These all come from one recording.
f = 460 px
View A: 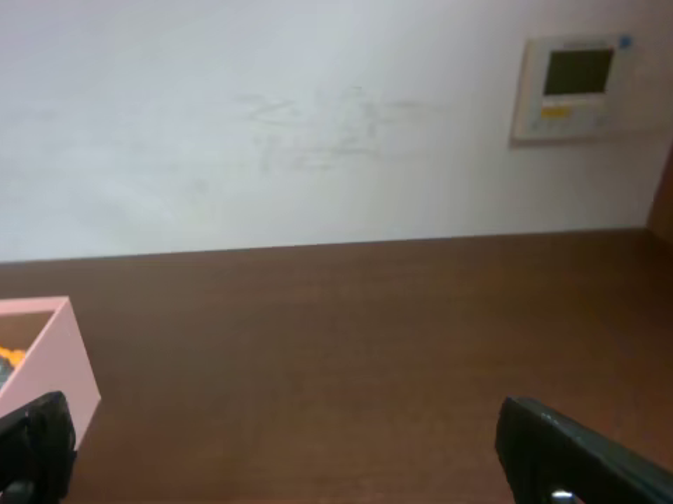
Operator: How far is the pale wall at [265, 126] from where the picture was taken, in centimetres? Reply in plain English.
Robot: Depth: 57.1cm.
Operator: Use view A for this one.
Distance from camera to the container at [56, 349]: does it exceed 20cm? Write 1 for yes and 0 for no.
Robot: 1
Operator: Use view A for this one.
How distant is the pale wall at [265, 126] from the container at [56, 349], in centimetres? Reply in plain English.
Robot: My estimate is 36.8cm.
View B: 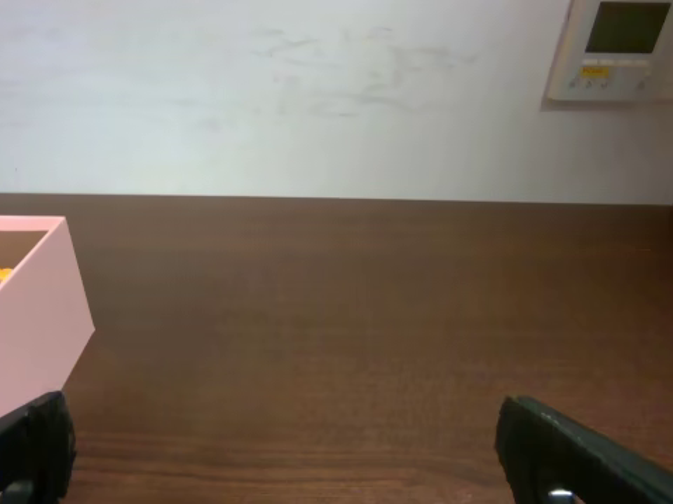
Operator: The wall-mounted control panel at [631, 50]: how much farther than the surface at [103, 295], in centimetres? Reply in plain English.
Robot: Something like 15.6cm.
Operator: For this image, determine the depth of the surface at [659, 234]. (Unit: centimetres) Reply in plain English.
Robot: About 59.2cm.
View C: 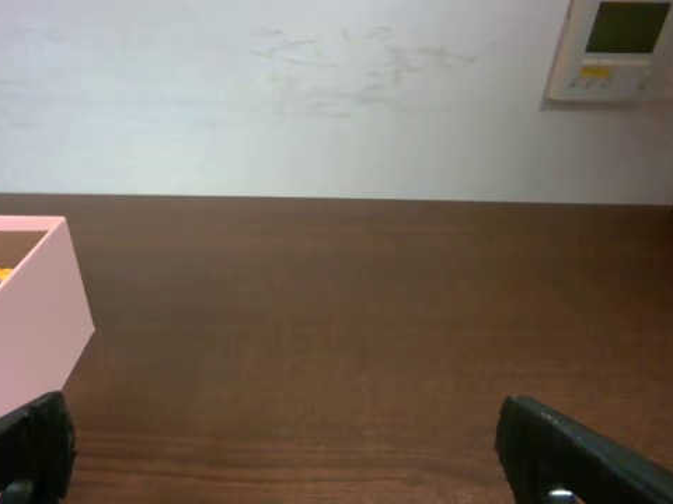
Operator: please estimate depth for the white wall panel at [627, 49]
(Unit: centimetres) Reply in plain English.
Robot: About 55.2cm.
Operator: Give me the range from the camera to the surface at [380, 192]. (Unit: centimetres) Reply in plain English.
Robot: Approximately 63.3cm.
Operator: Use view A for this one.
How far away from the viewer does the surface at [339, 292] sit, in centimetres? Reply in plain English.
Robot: Roughly 53.8cm.
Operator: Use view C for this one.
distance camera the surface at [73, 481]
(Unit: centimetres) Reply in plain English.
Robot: 24.5cm, roughly.
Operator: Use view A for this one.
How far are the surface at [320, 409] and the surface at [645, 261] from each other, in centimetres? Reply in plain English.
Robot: 48.5cm or so.
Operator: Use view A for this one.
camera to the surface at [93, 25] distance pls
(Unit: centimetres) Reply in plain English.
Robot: About 49.1cm.
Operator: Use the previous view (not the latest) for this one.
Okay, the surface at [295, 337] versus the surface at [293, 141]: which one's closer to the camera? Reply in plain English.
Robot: The surface at [295, 337] is closer.
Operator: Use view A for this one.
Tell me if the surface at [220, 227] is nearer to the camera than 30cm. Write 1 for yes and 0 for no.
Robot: 0
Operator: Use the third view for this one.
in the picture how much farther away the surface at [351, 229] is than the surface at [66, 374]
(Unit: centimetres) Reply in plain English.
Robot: 23.8cm more distance.
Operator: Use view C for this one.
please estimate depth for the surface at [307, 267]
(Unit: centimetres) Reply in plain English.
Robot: The depth is 46.6cm.
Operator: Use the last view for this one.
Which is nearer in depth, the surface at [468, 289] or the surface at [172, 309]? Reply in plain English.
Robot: Pretty sure it's the surface at [172, 309].
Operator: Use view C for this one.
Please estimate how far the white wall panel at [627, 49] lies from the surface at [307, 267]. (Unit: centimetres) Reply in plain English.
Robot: Somewhere around 44.7cm.
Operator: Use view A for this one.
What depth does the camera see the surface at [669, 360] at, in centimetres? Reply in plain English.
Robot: It's 43.9cm away.
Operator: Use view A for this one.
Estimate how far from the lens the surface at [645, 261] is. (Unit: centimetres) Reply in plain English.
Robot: The depth is 61.4cm.
